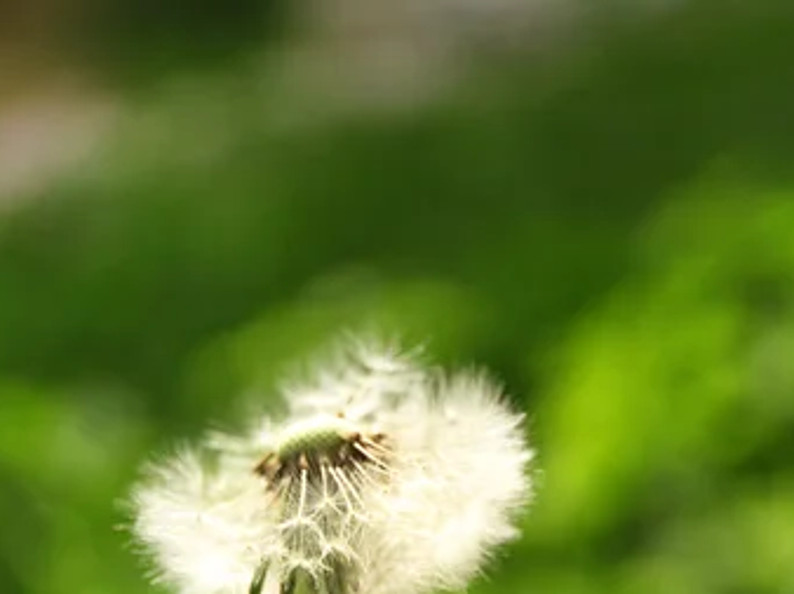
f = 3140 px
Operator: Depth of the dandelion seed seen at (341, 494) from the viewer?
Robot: Around 29.3 centimeters
